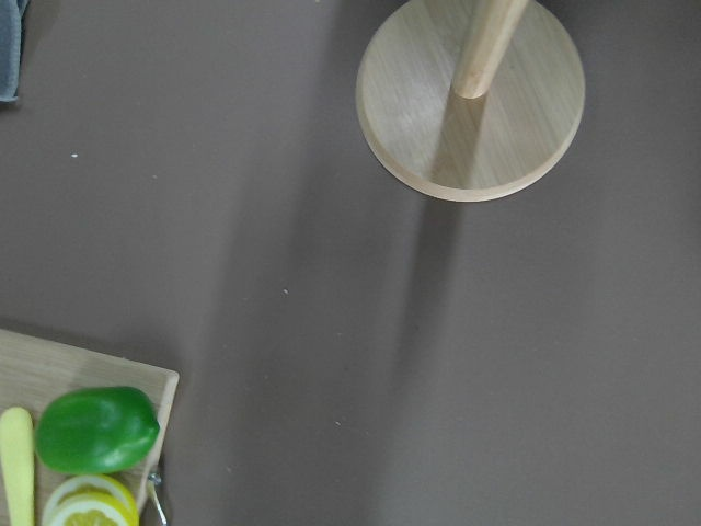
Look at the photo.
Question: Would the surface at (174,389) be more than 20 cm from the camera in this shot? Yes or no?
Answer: Yes

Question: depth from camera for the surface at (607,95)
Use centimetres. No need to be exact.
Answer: 33

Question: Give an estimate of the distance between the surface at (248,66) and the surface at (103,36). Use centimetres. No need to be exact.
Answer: 11

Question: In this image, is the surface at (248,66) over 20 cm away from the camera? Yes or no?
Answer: Yes

